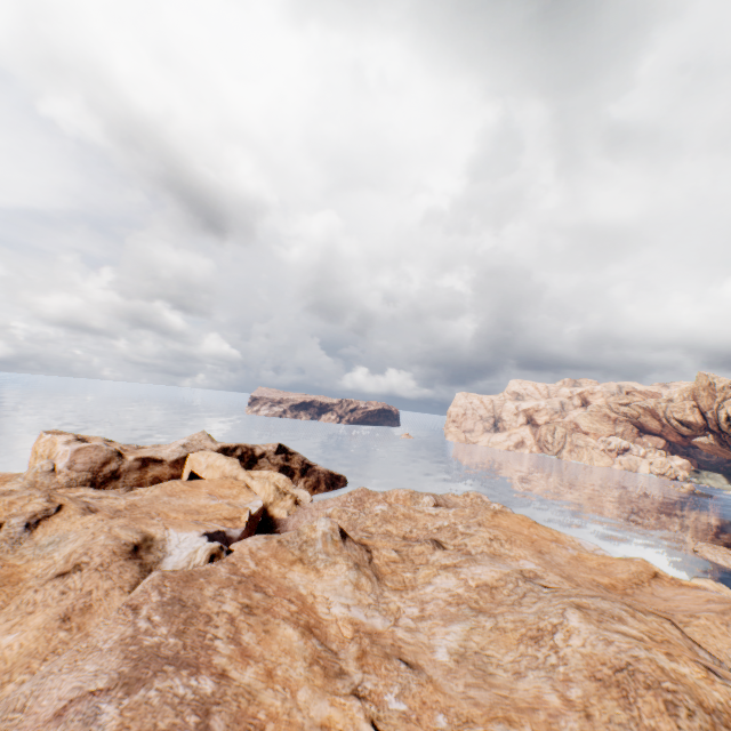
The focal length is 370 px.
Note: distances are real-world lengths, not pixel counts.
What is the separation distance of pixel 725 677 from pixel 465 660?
10.2 meters

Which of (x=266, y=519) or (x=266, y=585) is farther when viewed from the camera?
(x=266, y=519)

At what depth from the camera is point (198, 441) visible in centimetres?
6309

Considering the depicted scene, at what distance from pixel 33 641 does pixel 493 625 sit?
69.1 feet

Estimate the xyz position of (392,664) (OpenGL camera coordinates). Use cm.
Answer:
(120, -1330, -1628)

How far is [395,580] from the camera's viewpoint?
24.1 metres

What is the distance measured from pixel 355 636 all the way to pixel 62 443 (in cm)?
5213

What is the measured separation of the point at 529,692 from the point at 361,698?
679cm

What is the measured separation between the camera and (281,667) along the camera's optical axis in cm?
1447

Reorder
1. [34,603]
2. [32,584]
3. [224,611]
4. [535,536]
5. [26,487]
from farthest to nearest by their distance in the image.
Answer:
[26,487], [535,536], [32,584], [34,603], [224,611]

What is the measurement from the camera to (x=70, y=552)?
74.0 ft

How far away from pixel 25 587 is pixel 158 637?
1252cm

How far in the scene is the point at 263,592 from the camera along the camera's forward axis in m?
19.4

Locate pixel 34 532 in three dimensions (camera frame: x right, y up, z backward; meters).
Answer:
(-22.87, -11.57, -25.28)

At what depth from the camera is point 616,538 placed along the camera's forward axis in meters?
68.3

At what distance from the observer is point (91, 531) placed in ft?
79.6

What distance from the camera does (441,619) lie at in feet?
64.1

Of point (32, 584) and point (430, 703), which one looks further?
point (32, 584)

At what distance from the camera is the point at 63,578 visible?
19.1 meters

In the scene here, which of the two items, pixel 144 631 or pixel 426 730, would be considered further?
pixel 144 631

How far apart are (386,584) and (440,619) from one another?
4.69m

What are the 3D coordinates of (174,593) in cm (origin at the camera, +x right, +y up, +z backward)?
(-889, -1059, -1698)

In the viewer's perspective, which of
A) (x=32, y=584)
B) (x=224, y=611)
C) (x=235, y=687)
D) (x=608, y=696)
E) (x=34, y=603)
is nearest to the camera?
(x=235, y=687)
